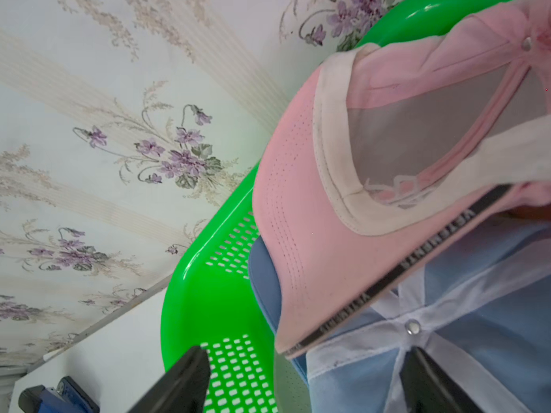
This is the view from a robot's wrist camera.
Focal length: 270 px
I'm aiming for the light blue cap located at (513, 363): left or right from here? Right
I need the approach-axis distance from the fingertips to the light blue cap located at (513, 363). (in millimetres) 8 mm
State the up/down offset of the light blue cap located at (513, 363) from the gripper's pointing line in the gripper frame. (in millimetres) Down 13 mm
